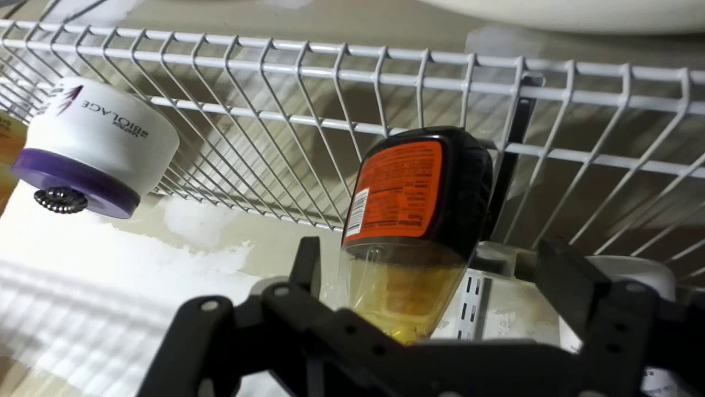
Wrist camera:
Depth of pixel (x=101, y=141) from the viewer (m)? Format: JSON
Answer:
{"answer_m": 0.310}
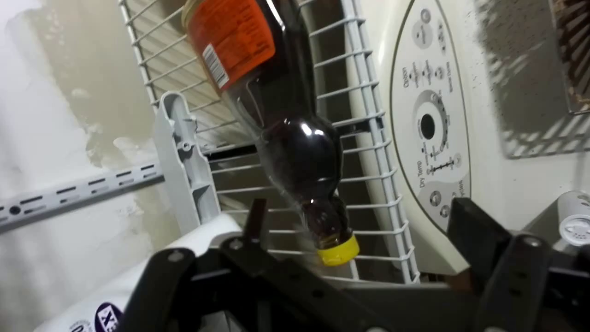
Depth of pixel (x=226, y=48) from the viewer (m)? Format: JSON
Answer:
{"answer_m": 0.247}
